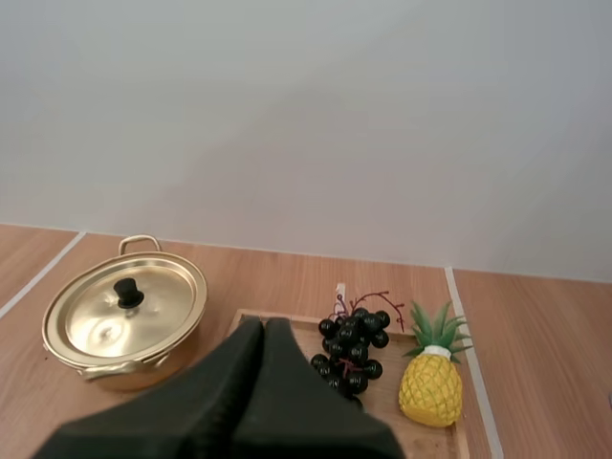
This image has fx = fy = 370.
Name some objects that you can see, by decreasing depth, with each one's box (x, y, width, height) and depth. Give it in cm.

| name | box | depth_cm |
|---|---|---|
| wooden tray | [229, 310, 241, 149] | 39.6 |
| gold pot with lid | [42, 235, 166, 155] | 39.2 |
| black grape bunch | [311, 308, 79, 101] | 38.8 |
| yellow toy pineapple | [399, 301, 72, 126] | 34.7 |

